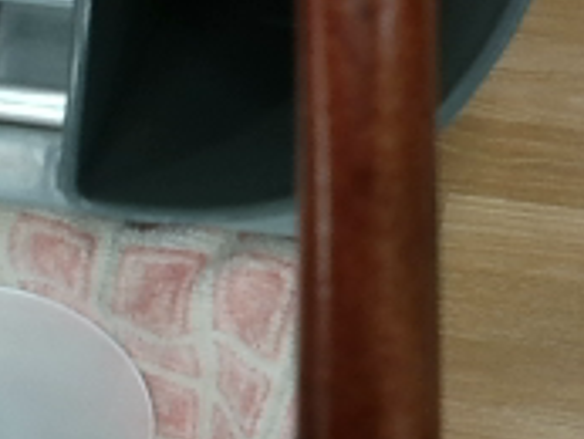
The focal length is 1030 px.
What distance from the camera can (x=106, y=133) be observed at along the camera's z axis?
0.146 metres

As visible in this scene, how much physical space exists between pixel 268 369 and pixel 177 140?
0.204ft

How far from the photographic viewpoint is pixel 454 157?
31.1 cm

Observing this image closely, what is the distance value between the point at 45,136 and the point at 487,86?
16.3 cm

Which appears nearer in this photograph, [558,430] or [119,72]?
[119,72]

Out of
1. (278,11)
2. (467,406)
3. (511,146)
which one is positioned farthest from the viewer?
(467,406)

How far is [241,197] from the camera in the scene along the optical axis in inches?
5.48

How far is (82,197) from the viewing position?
0.454 ft

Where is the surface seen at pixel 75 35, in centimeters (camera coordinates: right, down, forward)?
(-2.7, -2.3, 12.6)

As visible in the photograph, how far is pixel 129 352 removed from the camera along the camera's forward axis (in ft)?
0.724

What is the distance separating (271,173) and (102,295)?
0.071 metres

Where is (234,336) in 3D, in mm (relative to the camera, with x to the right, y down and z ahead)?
(-11, 22, 201)

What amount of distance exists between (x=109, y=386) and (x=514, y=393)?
0.188 m

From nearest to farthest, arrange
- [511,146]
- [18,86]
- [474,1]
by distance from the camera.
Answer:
[474,1]
[18,86]
[511,146]

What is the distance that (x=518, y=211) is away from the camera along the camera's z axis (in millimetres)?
322

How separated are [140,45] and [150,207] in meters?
0.034

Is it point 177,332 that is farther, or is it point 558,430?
point 558,430

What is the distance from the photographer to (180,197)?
141mm

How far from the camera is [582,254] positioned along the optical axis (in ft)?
1.086

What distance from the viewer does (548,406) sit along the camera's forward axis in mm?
365

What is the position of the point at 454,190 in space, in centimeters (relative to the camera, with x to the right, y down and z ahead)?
(5.0, -0.9, 31.8)

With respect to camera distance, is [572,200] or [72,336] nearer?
[72,336]
